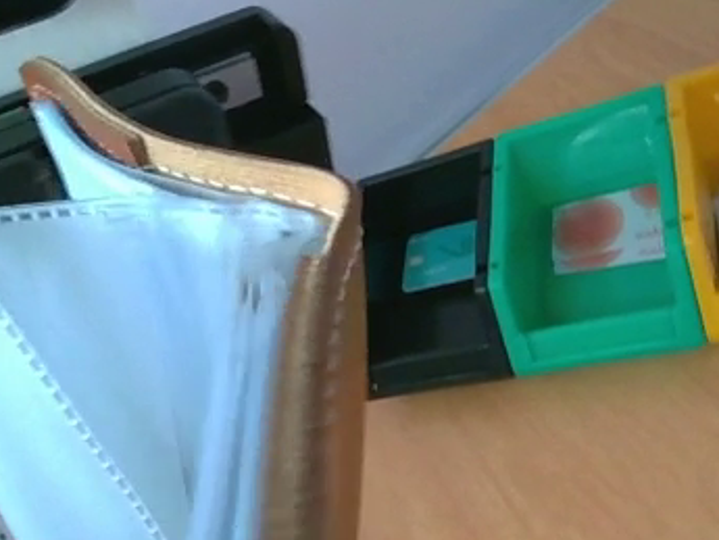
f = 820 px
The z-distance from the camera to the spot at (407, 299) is 67.7 centimeters.
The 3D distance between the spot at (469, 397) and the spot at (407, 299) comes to 10.8 centimeters.
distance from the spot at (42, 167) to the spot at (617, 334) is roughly 45.2 centimeters
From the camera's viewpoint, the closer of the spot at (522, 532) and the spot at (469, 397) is the spot at (522, 532).
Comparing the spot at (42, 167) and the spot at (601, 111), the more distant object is the spot at (601, 111).
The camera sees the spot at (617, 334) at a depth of 52.9 centimeters.
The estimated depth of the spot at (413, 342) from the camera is 65.1 centimeters.
